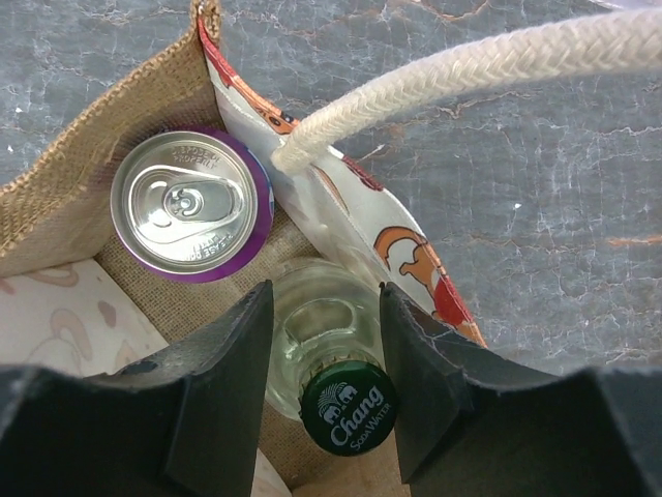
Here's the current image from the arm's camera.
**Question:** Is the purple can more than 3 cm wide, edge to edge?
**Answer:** yep

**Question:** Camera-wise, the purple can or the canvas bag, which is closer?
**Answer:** canvas bag

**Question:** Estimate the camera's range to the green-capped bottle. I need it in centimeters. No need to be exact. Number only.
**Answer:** 11

